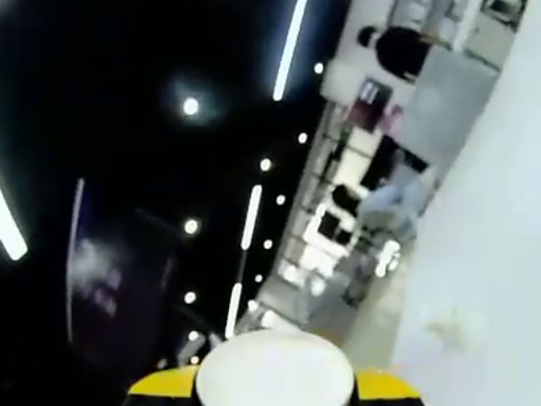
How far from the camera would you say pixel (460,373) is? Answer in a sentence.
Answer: From where the picture was taken, pixel (460,373) is about 0.31 m away.
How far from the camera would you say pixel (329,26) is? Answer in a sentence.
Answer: From where the picture was taken, pixel (329,26) is about 4.26 m away.
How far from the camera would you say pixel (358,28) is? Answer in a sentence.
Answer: From where the picture was taken, pixel (358,28) is about 4.08 m away.
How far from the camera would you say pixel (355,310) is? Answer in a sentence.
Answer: From where the picture was taken, pixel (355,310) is about 4.63 m away.
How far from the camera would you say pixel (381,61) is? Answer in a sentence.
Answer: From where the picture was taken, pixel (381,61) is about 2.17 m away.
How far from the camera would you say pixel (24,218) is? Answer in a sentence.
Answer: From where the picture was taken, pixel (24,218) is about 1.60 m away.
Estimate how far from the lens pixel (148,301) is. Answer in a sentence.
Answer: The distance from the camera to pixel (148,301) is 0.60 m.
